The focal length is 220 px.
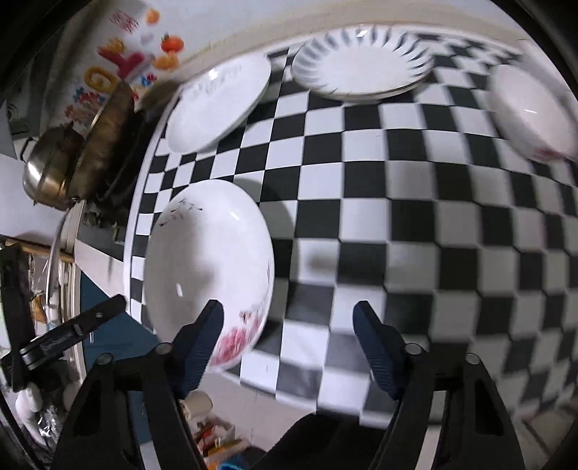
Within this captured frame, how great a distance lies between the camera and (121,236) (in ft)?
1.249

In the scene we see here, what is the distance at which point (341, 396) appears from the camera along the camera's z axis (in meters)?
0.174

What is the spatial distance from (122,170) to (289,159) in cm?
35.7

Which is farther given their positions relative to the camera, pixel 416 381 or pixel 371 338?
pixel 371 338

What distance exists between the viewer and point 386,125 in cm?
19.5

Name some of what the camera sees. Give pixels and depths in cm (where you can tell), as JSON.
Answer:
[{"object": "white bowl", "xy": [535, 112]}, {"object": "plain white plate", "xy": [217, 105], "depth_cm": 31.9}, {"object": "steel pot", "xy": [47, 170]}, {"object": "dark wok", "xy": [108, 127]}]

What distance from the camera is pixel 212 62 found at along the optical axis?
0.357 metres

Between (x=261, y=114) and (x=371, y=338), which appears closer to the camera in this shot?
(x=371, y=338)

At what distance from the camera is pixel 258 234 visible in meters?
0.219

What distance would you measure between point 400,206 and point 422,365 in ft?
0.499

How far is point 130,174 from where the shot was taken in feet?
1.198

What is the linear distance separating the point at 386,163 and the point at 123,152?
1.500 feet

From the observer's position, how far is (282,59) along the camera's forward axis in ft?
0.910

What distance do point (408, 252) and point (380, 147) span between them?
108 millimetres

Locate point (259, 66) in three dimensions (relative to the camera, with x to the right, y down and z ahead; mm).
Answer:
(-46, -296, 280)

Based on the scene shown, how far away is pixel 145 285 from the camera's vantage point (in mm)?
257

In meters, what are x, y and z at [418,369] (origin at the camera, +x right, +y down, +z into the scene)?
(0.047, 0.044, 0.060)

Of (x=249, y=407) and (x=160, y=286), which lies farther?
(x=249, y=407)
